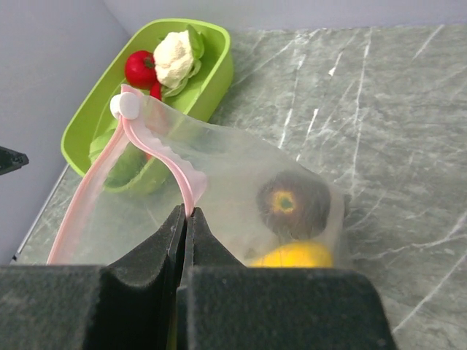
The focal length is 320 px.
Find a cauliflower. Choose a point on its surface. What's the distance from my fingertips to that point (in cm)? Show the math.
Where the fingertips would meet: at (187, 213), depth ≈ 14.9 cm
Cauliflower: at (174, 57), depth ≈ 58.9 cm
Ahead = object depth - fingertip depth = 58.9 - 14.9 = 44.0 cm
Right of the fingertips ≈ -4.2 cm
Down from the fingertips ≈ -23.4 cm
Distance = sqrt(ahead^2 + right^2 + down^2) = sqrt(44.0^2 + (-4.2)^2 + (-23.4)^2) = 50.0 cm
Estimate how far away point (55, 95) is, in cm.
73.3
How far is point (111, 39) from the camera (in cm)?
81.1
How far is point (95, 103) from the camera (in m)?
0.68
